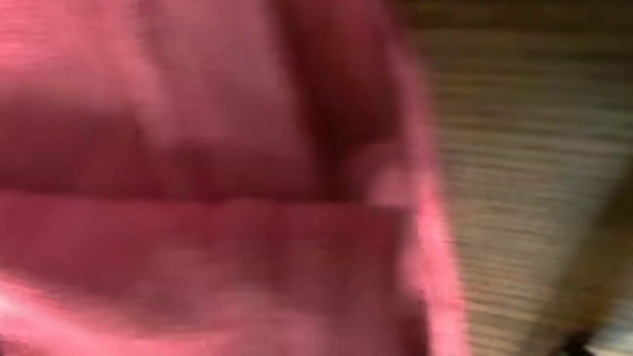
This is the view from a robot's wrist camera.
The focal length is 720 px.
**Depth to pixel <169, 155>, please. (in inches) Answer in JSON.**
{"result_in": 3.3}

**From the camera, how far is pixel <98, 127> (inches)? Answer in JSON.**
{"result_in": 3.4}

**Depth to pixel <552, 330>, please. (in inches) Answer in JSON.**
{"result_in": 3.8}

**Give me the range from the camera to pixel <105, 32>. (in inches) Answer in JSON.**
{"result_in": 3.1}

